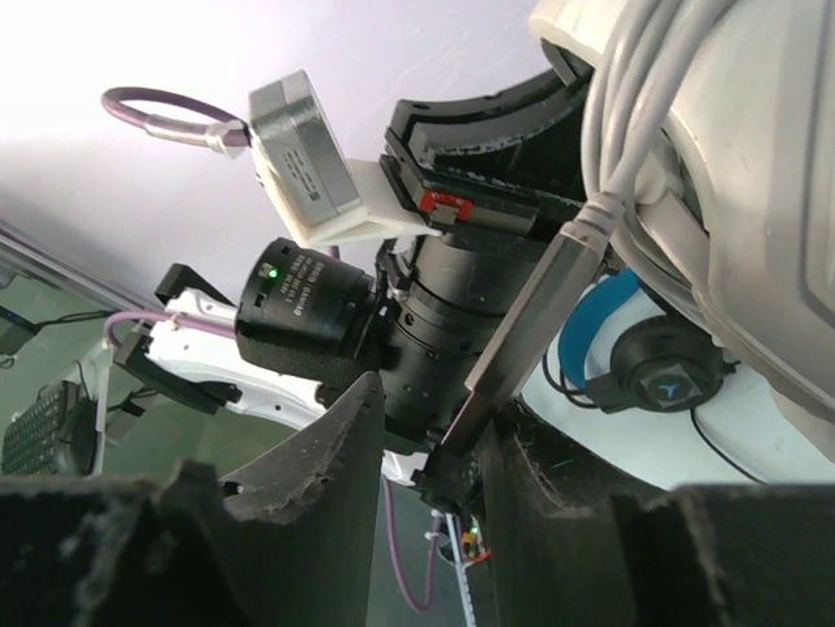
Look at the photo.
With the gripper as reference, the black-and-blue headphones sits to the right.
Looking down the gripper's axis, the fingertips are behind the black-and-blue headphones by 20.0 centimeters.
